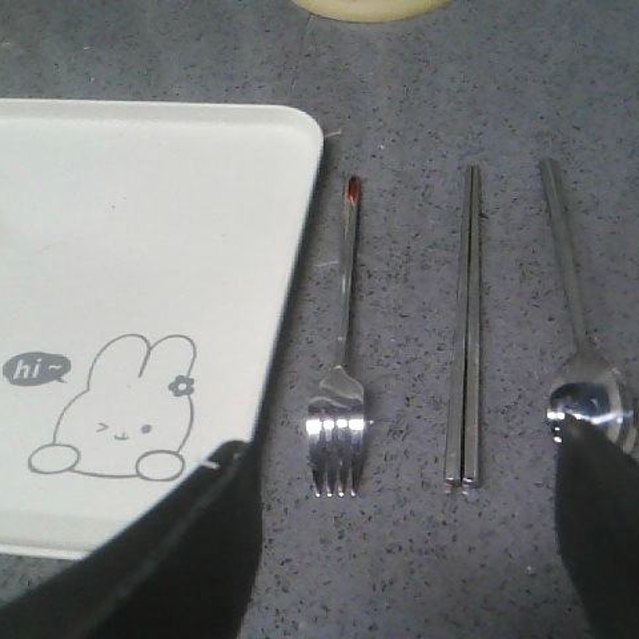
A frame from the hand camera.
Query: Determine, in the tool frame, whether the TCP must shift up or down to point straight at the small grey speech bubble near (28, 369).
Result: It's down.
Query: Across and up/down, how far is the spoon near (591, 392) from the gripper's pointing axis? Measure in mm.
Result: It's 79 mm to the right and 65 mm down.
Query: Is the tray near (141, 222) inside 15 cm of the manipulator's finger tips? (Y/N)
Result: N
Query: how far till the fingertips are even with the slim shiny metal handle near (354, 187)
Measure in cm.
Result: 26.8 cm more.
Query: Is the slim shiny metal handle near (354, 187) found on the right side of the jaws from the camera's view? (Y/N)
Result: N
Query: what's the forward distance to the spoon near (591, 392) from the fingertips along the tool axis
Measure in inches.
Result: Approximately 6.2 in.
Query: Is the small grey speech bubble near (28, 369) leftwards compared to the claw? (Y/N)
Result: Y
